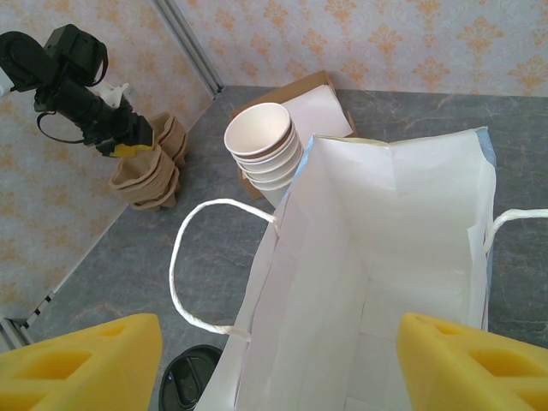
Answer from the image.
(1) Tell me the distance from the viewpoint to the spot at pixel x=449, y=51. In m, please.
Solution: 0.522 m
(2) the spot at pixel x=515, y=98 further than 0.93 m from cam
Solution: nope
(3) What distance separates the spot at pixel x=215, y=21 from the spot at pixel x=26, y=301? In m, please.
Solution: 0.734 m
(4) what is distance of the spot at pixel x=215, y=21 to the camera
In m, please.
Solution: 0.748 m
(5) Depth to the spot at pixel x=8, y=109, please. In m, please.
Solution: 0.603 m
